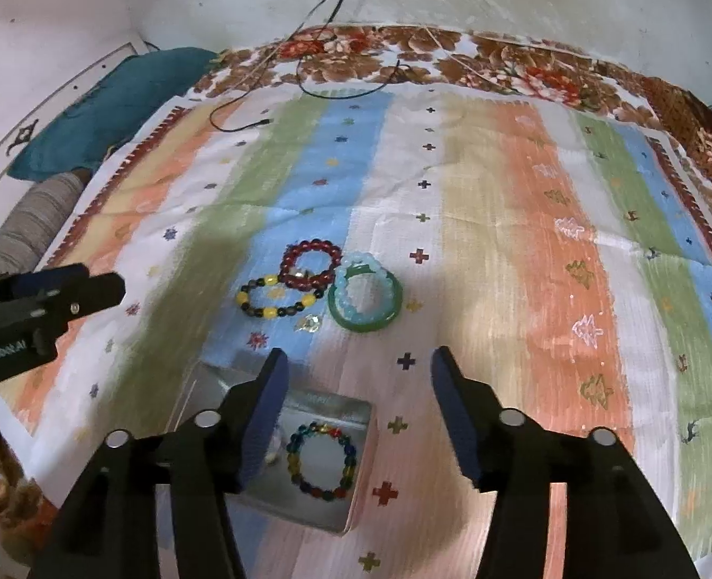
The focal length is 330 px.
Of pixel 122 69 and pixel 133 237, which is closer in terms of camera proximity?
pixel 133 237

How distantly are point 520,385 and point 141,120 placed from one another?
96.7 centimetres

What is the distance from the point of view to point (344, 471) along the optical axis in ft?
0.74

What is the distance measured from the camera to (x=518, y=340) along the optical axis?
27.5cm

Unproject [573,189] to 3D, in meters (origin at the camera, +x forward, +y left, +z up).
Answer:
(0.384, -0.319, 0.144)

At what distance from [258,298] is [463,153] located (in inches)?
13.64

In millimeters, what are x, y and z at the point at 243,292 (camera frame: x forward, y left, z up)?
(337, 122, -4)

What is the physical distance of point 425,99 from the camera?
1.796 feet

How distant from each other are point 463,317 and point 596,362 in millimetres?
149

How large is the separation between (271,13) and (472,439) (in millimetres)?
1127

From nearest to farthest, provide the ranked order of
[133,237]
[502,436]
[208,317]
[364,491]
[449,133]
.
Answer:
[502,436] → [364,491] → [208,317] → [133,237] → [449,133]

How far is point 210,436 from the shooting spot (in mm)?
70

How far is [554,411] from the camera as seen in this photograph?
0.757 feet

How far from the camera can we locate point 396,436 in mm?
242

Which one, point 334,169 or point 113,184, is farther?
point 113,184

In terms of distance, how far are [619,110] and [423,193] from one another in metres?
0.64

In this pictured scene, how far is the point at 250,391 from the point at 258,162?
18.38 inches

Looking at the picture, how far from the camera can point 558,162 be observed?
421 mm

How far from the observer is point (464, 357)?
10.66 inches

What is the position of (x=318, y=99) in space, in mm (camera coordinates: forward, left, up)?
(588, 80, 390)

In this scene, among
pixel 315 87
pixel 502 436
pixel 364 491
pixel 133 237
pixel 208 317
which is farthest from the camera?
pixel 315 87

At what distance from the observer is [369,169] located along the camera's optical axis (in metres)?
0.43

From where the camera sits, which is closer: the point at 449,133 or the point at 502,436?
the point at 502,436
